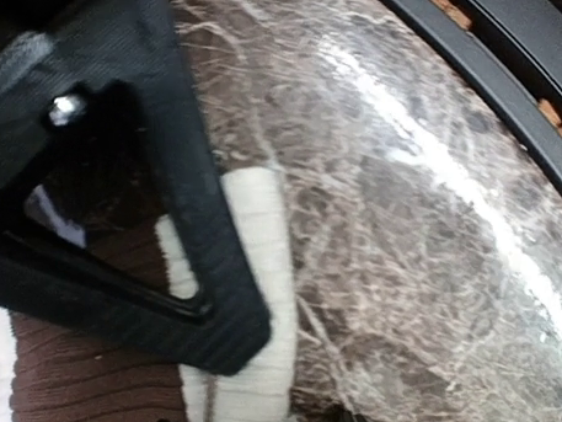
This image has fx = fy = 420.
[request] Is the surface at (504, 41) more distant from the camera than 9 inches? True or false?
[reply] False
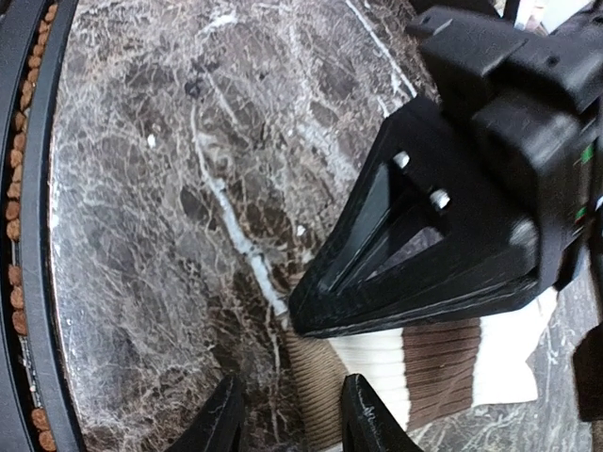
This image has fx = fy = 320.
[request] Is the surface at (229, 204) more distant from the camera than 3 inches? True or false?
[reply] True
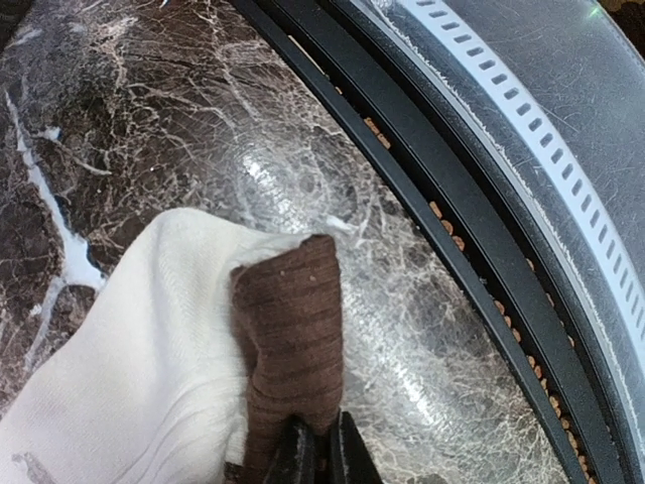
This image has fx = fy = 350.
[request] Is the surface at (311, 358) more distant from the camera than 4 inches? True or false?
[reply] False
